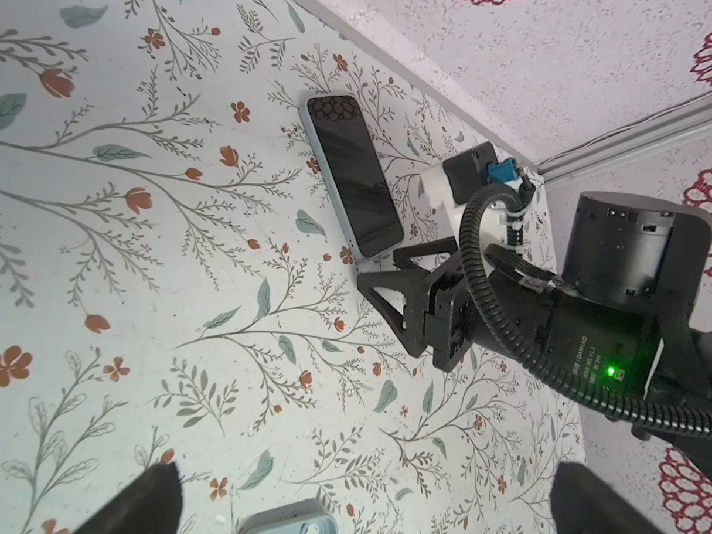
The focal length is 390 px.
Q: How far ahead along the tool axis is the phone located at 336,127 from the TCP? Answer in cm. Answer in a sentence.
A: Looking down the gripper's axis, the fingertips are behind the phone located at 336,127 by 32.2 cm.
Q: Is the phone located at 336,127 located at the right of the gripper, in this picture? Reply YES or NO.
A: NO
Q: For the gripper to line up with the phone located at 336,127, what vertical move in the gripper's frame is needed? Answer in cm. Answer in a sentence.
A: The tool-frame vertical offset from the gripper line to the phone located at 336,127 comes out to 2.6 cm up.
